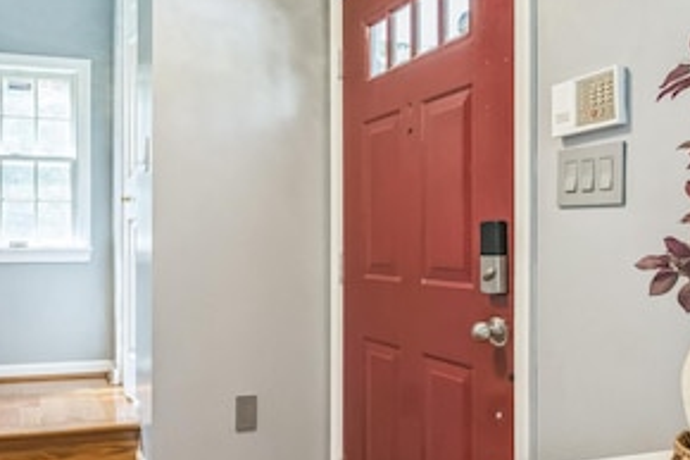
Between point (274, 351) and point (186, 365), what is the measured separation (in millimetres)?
354

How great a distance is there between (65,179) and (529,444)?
3.16 m

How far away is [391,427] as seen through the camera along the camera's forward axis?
229 cm

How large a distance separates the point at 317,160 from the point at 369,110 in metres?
0.34

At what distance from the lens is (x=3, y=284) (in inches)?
145

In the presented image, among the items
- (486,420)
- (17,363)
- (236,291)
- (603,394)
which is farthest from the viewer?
(17,363)

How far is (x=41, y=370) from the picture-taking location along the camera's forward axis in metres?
3.72

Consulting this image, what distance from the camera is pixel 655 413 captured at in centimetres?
144

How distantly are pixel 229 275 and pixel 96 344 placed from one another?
1.82 meters

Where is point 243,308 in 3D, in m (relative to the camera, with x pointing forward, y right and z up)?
(2.54, -0.40, -0.30)

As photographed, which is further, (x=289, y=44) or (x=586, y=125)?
(x=289, y=44)

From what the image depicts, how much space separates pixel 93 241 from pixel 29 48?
120 centimetres

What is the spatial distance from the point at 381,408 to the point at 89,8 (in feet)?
9.92

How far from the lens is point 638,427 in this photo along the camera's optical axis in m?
1.48

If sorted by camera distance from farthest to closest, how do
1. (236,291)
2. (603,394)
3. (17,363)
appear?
(17,363) > (236,291) > (603,394)

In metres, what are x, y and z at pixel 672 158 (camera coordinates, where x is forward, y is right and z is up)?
(1.43, 0.60, 0.13)

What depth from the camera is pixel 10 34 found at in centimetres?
374

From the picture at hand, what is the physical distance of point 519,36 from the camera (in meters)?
1.78

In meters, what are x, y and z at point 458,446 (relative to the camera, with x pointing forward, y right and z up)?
(1.96, 0.30, -0.61)

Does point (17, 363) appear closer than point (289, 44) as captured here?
No

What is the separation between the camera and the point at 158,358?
238 centimetres

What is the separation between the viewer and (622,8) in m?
1.56

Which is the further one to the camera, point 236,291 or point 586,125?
point 236,291
